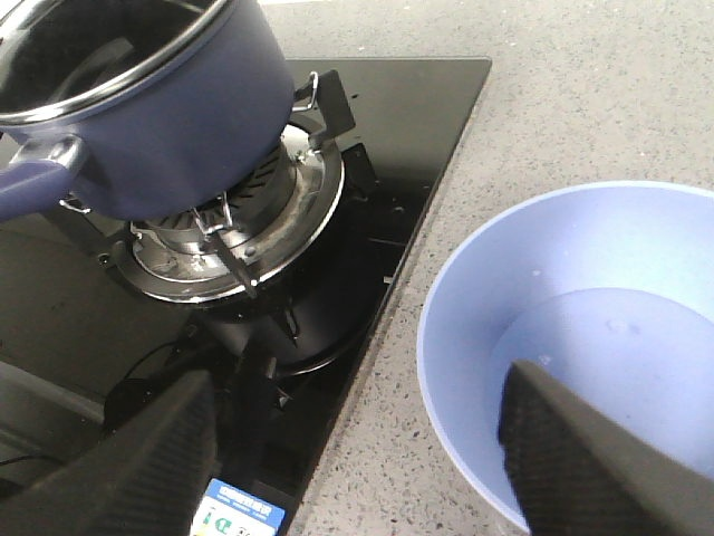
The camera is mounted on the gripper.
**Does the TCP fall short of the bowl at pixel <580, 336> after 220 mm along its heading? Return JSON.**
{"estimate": false}

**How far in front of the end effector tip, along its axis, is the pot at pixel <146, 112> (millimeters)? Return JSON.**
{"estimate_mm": 171}

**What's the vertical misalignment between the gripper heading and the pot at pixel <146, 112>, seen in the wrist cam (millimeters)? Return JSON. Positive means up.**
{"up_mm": 43}

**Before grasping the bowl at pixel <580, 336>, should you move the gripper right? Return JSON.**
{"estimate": true}

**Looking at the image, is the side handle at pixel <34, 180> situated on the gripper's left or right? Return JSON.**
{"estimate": "left"}

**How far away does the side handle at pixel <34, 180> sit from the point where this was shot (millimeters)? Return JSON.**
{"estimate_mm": 250}

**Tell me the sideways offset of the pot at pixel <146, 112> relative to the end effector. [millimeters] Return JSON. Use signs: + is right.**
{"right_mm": -100}

